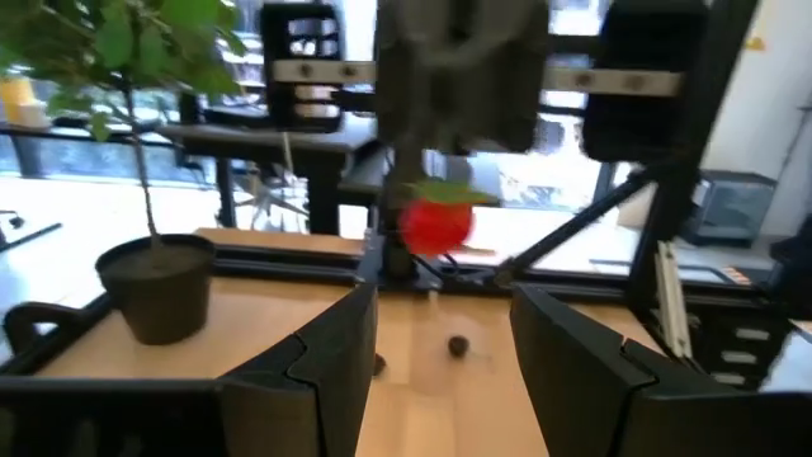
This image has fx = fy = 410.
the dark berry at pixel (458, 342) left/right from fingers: right: 4.8 centimeters
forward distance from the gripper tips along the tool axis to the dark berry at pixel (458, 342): 32.4 centimeters
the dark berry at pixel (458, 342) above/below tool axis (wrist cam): down: 23.7 centimeters
